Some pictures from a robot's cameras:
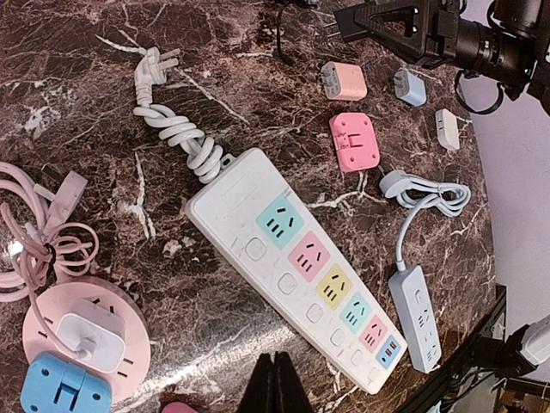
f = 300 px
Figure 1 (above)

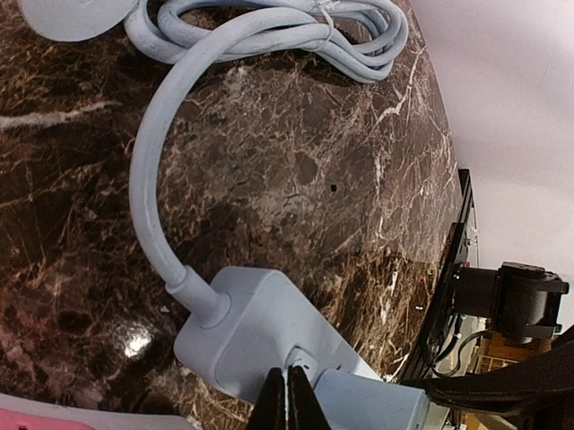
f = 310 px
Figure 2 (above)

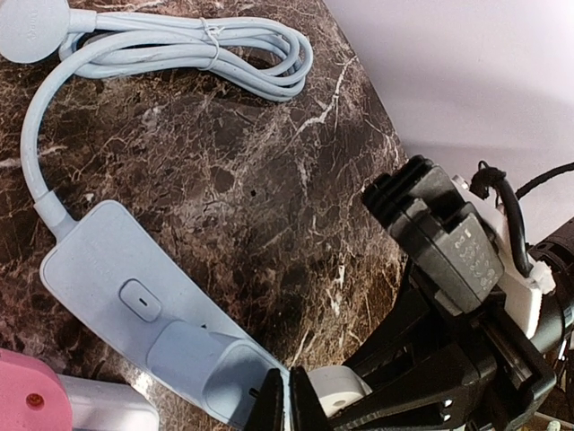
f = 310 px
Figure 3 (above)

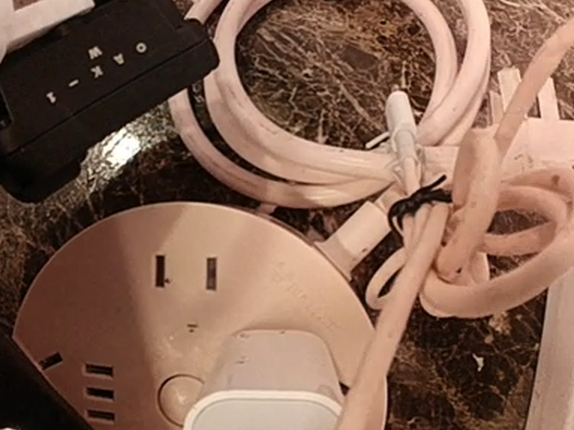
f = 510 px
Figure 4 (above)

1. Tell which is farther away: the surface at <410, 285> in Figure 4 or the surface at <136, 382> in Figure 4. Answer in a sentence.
The more distant is the surface at <136, 382> in Figure 4.
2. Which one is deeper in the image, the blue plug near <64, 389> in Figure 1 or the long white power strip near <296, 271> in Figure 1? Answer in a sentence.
The long white power strip is deeper.
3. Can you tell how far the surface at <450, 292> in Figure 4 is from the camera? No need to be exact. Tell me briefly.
Somewhere near 9 cm.
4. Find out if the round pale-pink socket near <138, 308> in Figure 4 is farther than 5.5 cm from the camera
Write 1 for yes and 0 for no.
1
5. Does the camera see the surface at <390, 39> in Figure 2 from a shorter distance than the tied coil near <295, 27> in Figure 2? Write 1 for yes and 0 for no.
0
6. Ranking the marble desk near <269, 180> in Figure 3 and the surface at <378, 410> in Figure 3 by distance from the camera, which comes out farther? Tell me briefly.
The marble desk near <269, 180> in Figure 3.
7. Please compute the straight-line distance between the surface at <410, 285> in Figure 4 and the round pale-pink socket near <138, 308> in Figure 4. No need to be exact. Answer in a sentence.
I get 7 cm.
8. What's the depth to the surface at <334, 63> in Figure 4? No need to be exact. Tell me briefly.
Approximately 18 cm.
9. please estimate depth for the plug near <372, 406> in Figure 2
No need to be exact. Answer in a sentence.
Its depth is about 9 cm.
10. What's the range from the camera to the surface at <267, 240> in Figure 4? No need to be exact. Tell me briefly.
About 13 cm.
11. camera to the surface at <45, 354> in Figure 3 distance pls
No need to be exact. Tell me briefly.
Roughly 10 cm.
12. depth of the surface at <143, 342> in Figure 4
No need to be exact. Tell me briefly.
Roughly 13 cm.
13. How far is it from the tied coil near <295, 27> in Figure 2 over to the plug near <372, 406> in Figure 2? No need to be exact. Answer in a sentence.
It's about 14 cm.
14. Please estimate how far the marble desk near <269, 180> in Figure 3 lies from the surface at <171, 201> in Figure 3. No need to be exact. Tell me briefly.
Close to 8 cm.
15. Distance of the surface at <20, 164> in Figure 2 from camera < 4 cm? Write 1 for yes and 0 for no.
0
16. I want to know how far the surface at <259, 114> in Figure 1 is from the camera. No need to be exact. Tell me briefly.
28 cm or so.
